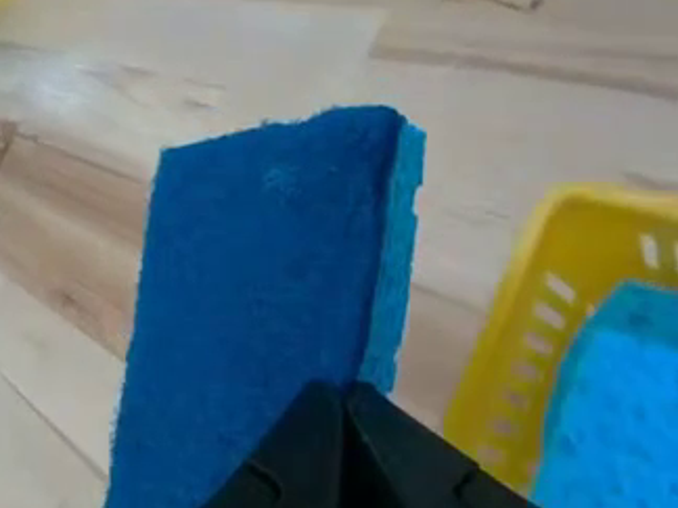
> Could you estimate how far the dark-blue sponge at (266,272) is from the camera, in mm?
Depth: 128 mm.
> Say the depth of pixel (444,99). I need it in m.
It's 0.257 m away.
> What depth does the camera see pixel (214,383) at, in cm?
About 13.0 cm.
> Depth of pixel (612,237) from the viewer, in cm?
Close to 15.6 cm.
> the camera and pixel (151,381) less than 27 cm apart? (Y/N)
Y
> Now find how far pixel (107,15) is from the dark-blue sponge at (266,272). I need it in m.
My estimate is 0.321 m.
